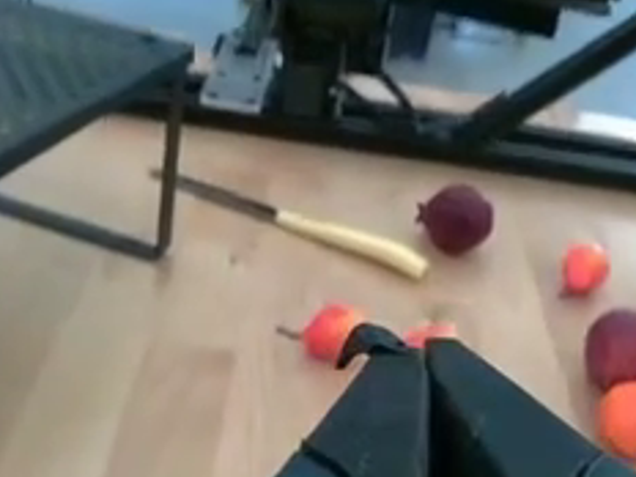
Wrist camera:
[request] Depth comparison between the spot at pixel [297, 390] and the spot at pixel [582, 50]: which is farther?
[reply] The spot at pixel [582, 50]
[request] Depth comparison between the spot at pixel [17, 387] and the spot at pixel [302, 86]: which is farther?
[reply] The spot at pixel [302, 86]
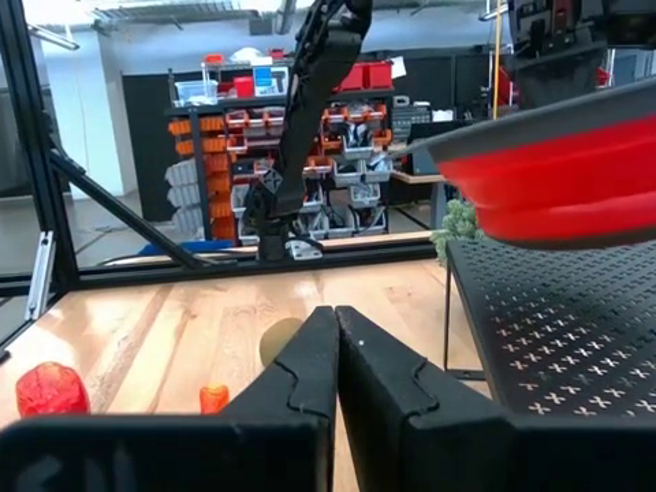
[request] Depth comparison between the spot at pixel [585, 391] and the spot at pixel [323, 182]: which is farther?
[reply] The spot at pixel [323, 182]
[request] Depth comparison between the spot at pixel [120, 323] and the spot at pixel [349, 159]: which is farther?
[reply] The spot at pixel [349, 159]
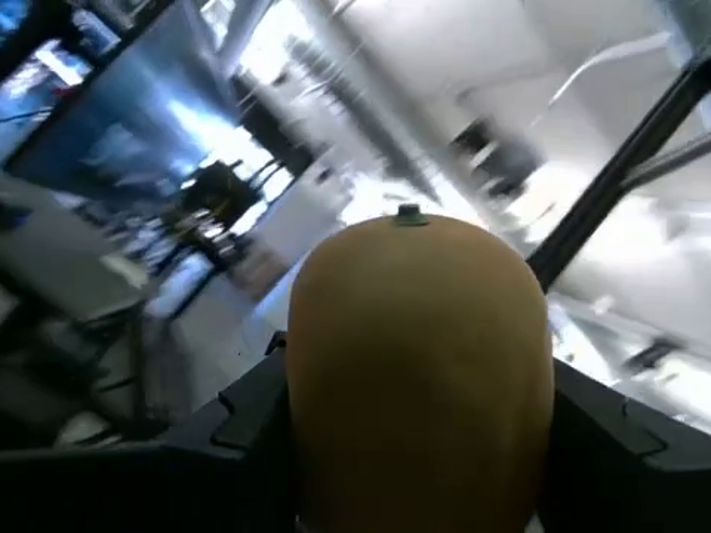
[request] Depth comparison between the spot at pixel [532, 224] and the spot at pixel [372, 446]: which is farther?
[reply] The spot at pixel [532, 224]
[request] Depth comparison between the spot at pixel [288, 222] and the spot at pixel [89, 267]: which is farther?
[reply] The spot at pixel [288, 222]
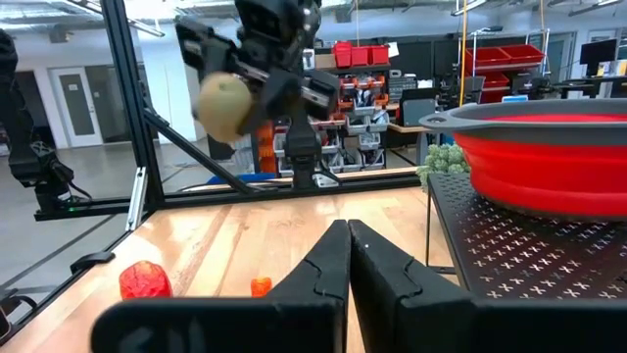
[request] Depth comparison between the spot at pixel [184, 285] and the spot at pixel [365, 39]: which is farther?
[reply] The spot at pixel [365, 39]
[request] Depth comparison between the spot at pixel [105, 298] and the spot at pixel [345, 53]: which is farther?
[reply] The spot at pixel [345, 53]
